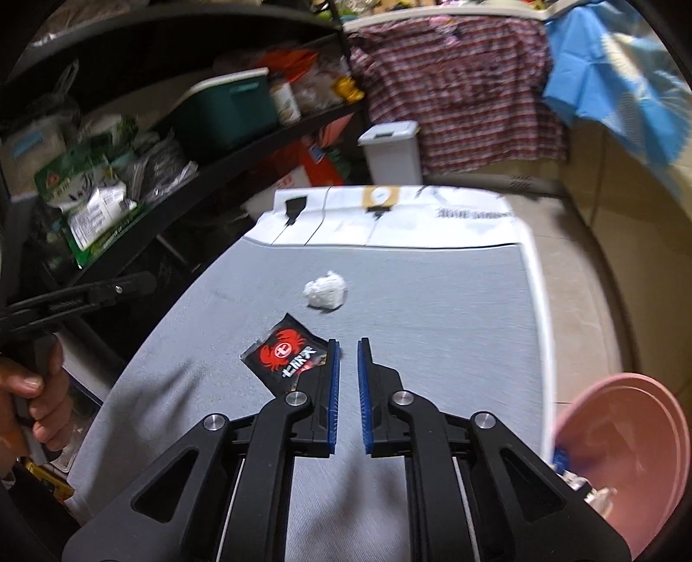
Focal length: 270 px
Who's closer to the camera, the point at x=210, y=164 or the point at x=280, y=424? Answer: point at x=280, y=424
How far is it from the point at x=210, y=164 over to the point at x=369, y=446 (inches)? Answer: 20.6
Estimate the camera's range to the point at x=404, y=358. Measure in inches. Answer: 8.5
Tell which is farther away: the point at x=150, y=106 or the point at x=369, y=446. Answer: point at x=150, y=106
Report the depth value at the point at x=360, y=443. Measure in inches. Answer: 6.7
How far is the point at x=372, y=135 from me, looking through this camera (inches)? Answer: 32.3
